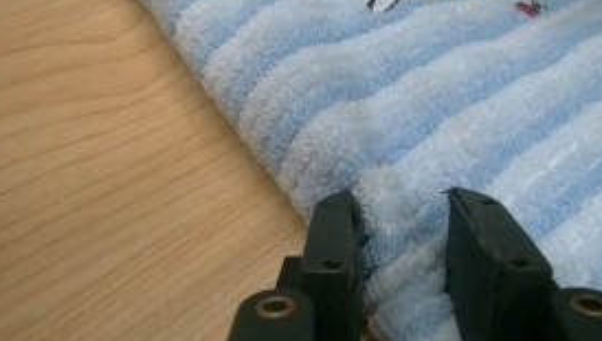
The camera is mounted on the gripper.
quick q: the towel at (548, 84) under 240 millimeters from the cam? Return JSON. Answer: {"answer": true}
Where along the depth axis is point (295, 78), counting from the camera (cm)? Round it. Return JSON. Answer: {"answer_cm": 12}
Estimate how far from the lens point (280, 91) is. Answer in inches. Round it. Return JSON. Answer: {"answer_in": 5}
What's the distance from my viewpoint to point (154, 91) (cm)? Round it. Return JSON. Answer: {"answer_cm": 15}
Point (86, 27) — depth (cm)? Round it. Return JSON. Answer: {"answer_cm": 16}
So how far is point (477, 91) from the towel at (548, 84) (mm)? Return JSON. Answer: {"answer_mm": 26}
